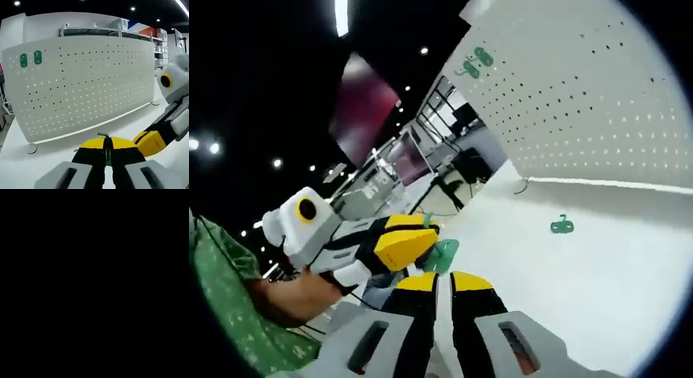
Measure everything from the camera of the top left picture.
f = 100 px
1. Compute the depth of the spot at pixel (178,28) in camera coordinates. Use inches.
119.0 in
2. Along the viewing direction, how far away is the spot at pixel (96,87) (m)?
0.396 m
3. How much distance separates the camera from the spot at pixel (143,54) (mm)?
454 mm
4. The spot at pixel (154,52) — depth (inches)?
125.3 in
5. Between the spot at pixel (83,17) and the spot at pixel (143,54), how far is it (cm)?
285.3 cm
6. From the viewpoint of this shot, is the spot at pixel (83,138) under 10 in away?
No
